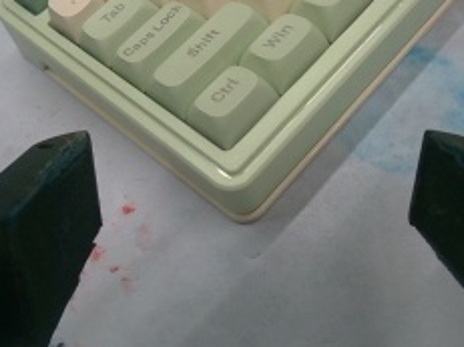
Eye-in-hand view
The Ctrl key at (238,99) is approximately 22 mm in width.
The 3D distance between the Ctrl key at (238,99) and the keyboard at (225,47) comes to 21 mm.
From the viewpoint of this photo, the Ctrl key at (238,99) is 120 mm away.
